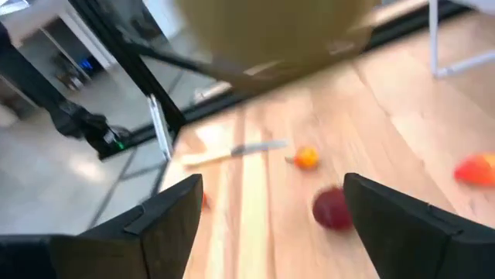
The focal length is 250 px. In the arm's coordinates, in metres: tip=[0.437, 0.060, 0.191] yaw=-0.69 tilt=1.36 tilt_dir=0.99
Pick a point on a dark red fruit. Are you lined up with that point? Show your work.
Dark red fruit: pixel (330, 211)
Spot straight below the gripper: below the image
Gap right in the image ≈ 0.010 m
Gap up in the image ≈ 0.089 m
Image right, in the arm's axes = (cos(yaw), sin(yaw)) = (cos(-0.69), sin(-0.69)) = (0.771, -0.637)
Image up, in the arm's axes = (-sin(yaw), cos(yaw)) = (0.637, 0.771)
Move = gap right × image right + gap up × image up = 0.010 × (0.771, -0.637) + 0.089 × (0.637, 0.771) = (0.064, 0.062) m
Goal = tip + move = (0.437, 0.060) + (0.064, 0.062) = (0.501, 0.122) m
Distance to move = √(0.064² + 0.062²) = 0.089 m
Lined up (within 0.02 m)? 0.089 ≥ 0.02, so no
